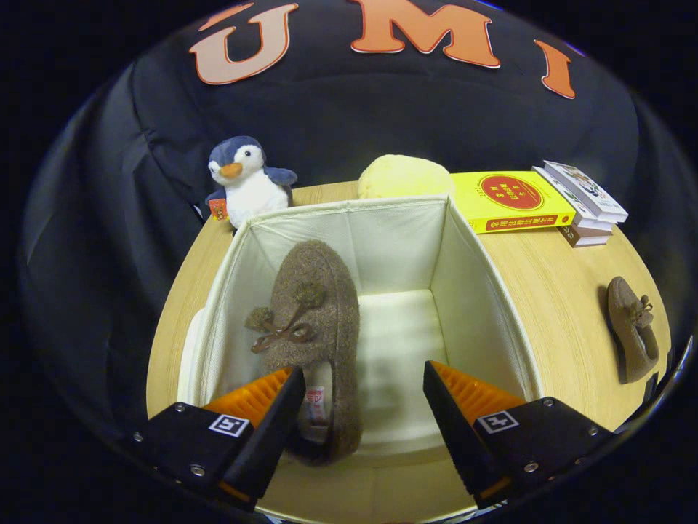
Find the distance between the surface at [381, 226] and the camera. Use millimeters.
212 mm.
What is the distance between the surface at [452, 306] and the surface at [304, 223], measured point to point (millimeters)?
170 mm.
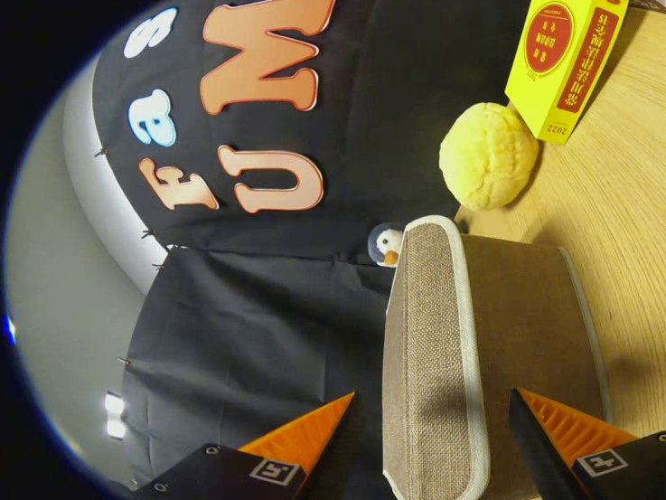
Find the distance between the surface at [189, 339] and the camera. Use millimeters.
1053 mm.
What is the distance between the surface at [189, 339] and the surface at [460, 336], measured point to point (millimeters)?
1174 mm.
